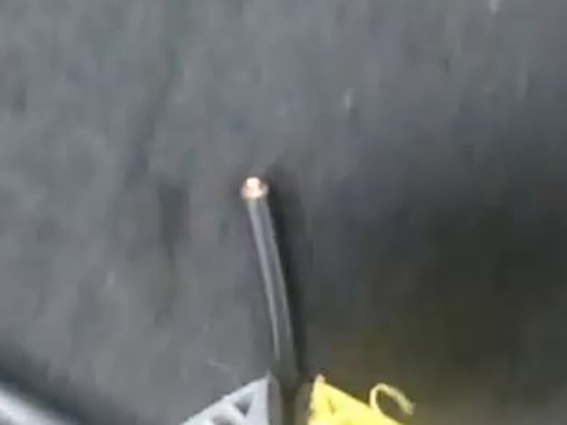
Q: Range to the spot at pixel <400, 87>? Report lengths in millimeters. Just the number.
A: 101
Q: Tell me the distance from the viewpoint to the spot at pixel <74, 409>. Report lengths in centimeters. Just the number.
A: 12.8
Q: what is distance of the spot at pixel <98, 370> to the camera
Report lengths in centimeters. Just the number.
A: 12.4
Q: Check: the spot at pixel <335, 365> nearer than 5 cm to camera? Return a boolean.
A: False
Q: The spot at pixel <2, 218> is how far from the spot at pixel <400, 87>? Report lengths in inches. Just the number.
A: 2.1
